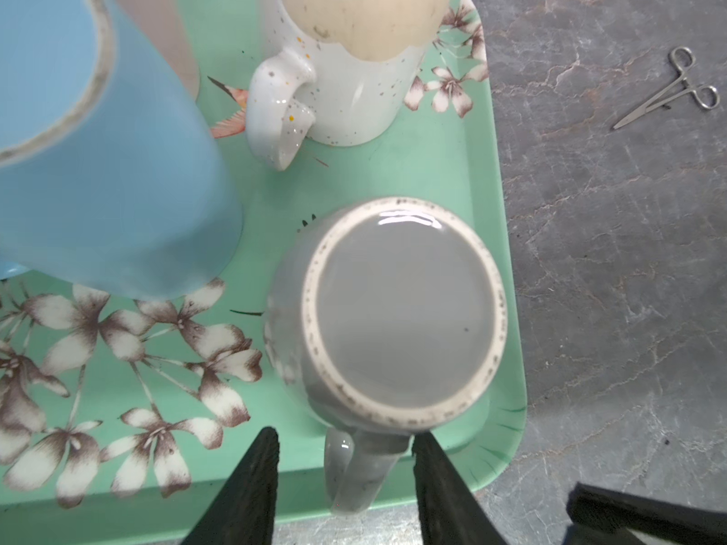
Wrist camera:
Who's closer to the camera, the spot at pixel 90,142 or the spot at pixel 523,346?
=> the spot at pixel 90,142
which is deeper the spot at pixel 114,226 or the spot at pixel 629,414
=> My answer is the spot at pixel 629,414.
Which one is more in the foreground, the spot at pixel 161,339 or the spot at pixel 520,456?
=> That's the spot at pixel 161,339.
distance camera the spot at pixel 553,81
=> Approximately 24.5 centimetres.
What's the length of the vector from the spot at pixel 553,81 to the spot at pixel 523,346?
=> Roughly 19.5 centimetres in a straight line.
